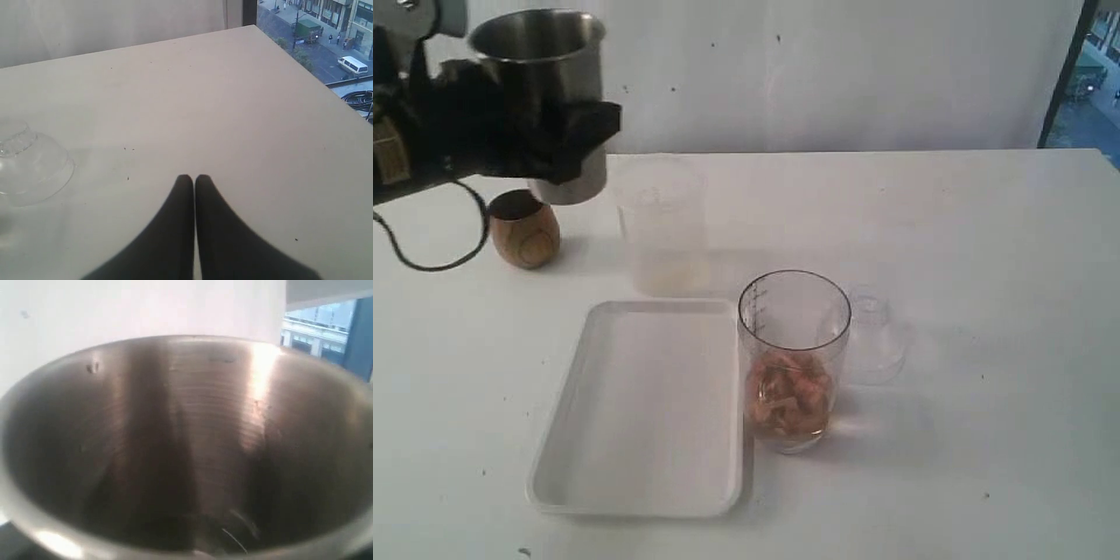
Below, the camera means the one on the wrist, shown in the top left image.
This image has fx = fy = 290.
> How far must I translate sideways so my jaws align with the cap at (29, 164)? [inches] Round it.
Left 7 inches.
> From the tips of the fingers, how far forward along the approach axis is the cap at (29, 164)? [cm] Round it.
20 centimetres.
